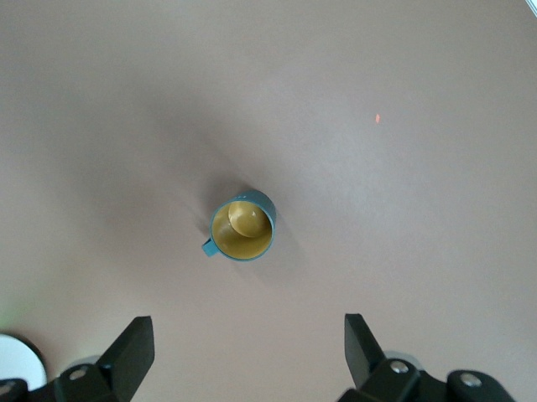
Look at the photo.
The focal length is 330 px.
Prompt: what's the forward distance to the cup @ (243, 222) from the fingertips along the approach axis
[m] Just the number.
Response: 0.324

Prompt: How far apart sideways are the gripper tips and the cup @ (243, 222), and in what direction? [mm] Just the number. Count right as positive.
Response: -26

